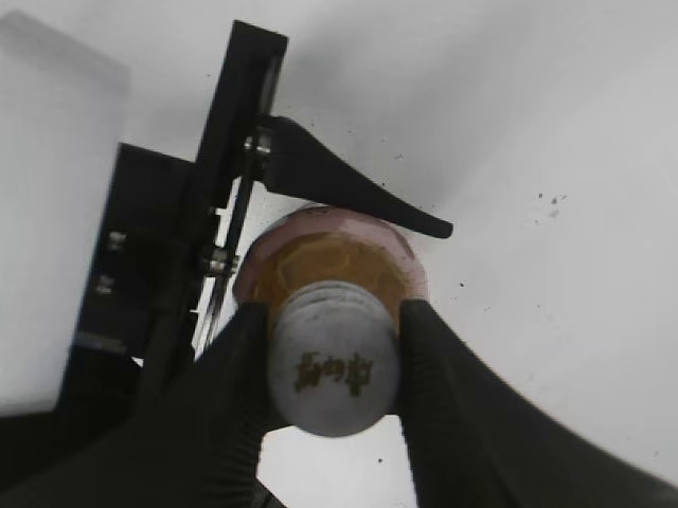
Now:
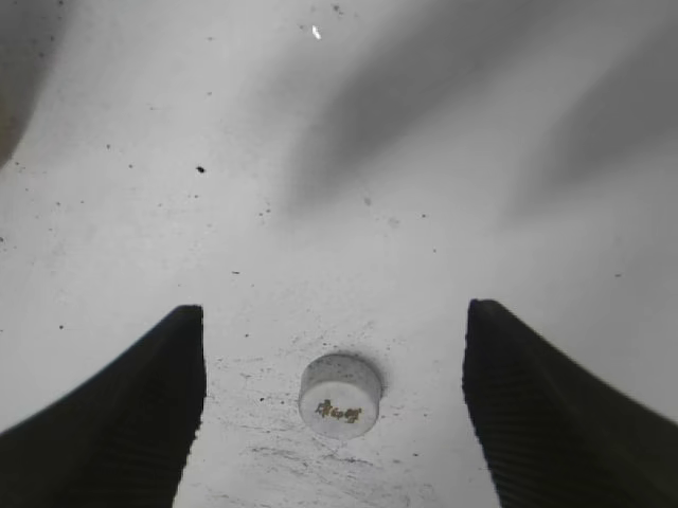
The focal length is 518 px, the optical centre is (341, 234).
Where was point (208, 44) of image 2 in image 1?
[484, 208]
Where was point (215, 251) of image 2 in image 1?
[462, 307]
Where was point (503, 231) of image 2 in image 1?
[603, 298]
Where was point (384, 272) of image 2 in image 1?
[546, 320]
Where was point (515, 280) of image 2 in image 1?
[609, 325]
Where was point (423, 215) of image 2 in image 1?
[567, 289]
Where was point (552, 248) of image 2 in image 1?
[625, 307]
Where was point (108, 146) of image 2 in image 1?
[423, 250]
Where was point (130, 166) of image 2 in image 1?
[431, 260]
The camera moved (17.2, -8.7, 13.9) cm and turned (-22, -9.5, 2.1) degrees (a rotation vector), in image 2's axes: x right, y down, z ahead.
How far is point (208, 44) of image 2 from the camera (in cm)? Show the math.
Same point in image 1: (484, 208)
Lens distortion: small
With the camera's turn undone = (484, 208) rotated by (22, 9.5, -2.1) degrees = (599, -24)
Parallax in x = 599 - 208 = 391 px
Pixels from centre = 599 - 341 = 258 px
Depth = (focal length × move right - pixels from centre × move ahead) / parallax = (518 × 17.2 - 258 × 13.9) / 391 = (8909.6 - 3586.2) / 391 = 5323.4 / 391 = 13.6 cm
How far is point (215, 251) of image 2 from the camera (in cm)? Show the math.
Same point in image 1: (462, 307)
Lens distortion: small
With the camera's turn undone = (462, 307) rotated by (22, 9.5, -2.1) degrees = (561, 96)
Parallax in x = 561 - 215 = 346 px
Pixels from centre = 561 - 341 = 220 px
Depth = (focal length × move right - pixels from centre × move ahead) / parallax = (518 × 17.2 - 220 × 13.9) / 346 = (8909.6 - 3058) / 346 = 5851.6 / 346 = 16.9 cm
